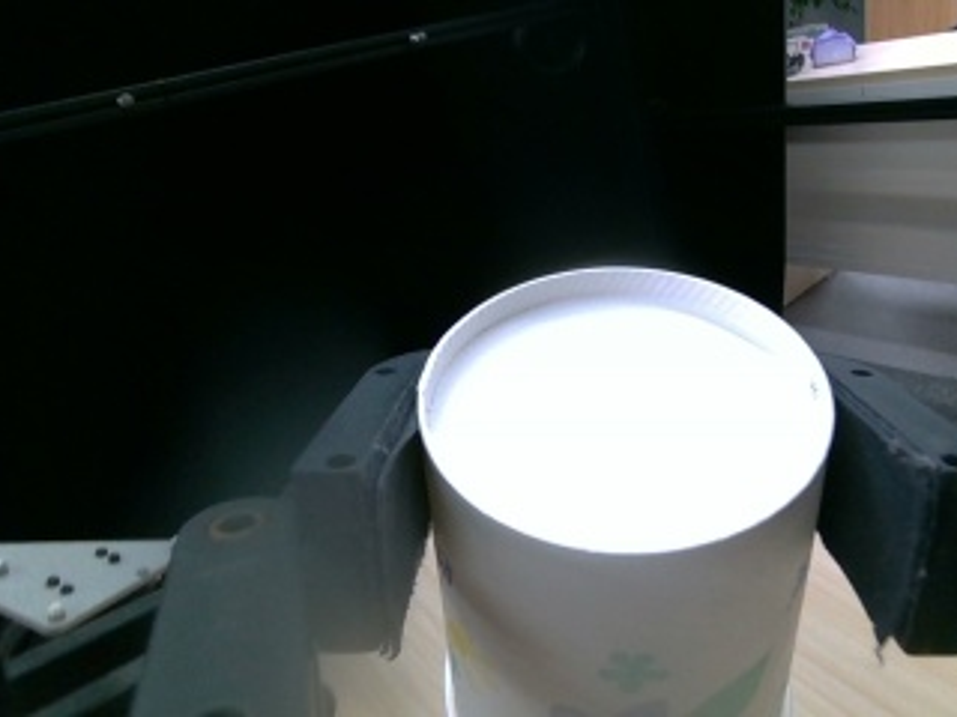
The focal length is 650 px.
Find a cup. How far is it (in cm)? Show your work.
Pixel: (629, 494)
Opposite edges: (432, 491), (820, 491)
Apparent size = 820 - 432 = 388 px
Actual size ≈ 4.7 cm
Depth = focal length × actual size / apparent size = 650 × 4.7 / 388 = 7.9 cm
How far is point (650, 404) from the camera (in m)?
0.087
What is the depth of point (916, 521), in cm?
7.2
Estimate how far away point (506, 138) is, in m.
1.043
